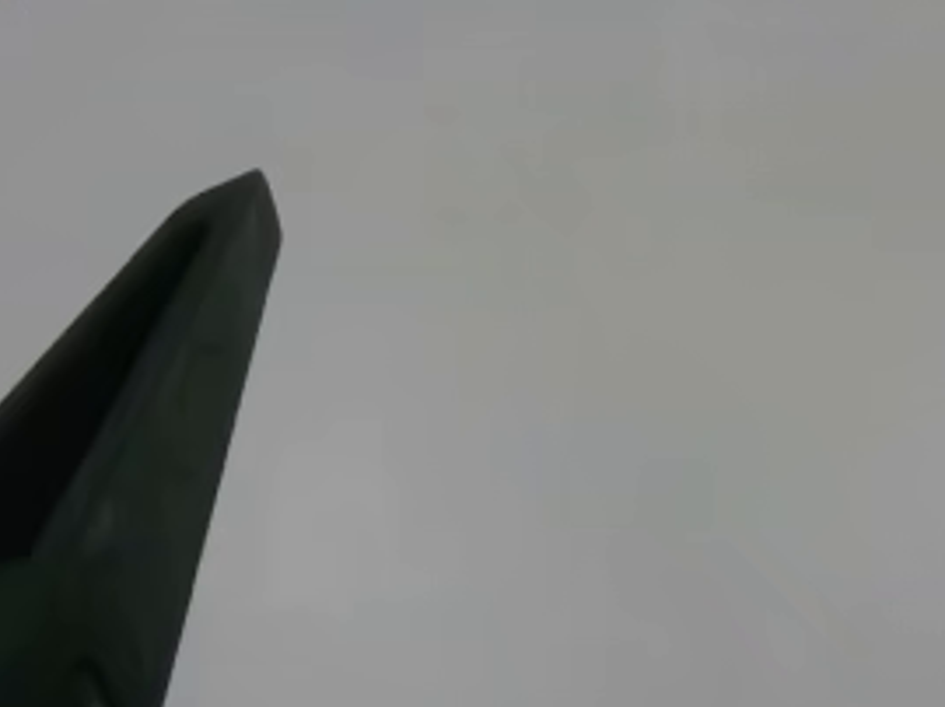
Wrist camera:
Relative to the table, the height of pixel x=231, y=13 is 0.0 cm.
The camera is 22.5 cm above the table.
